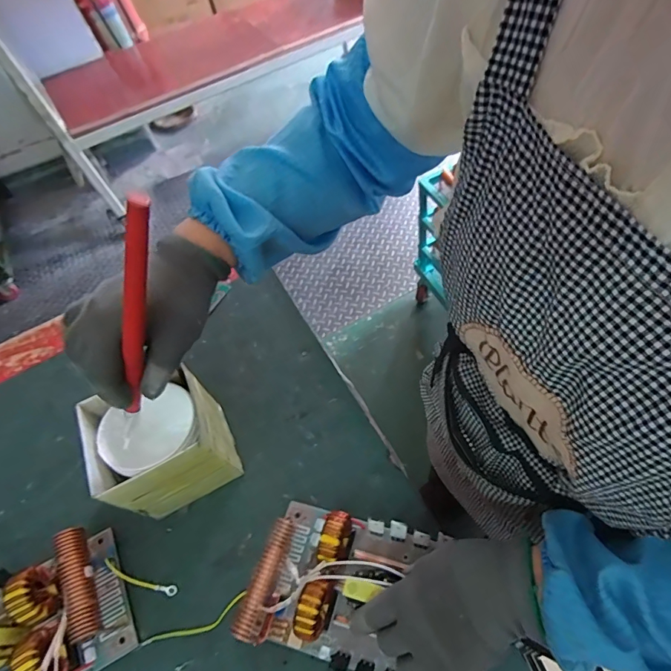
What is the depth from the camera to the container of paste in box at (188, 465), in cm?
45.0
